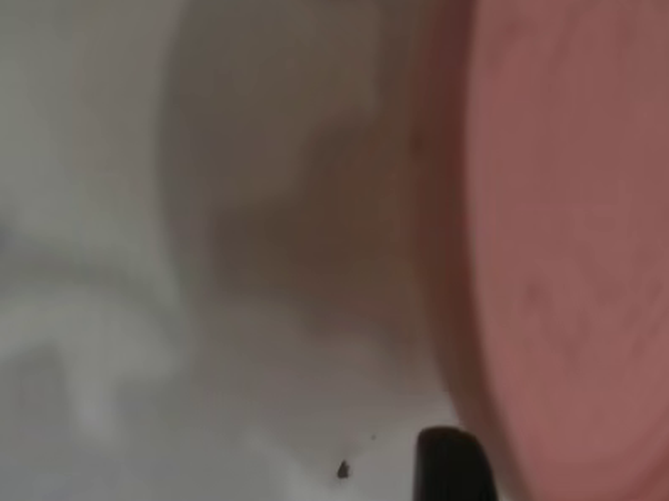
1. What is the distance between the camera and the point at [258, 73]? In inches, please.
11.4 in
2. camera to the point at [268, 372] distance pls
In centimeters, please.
28.5 cm
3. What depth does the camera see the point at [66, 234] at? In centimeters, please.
26.2 cm
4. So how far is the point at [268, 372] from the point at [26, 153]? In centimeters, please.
8.7 cm
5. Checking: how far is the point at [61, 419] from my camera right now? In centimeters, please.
25.7 cm
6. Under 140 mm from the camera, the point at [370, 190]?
No
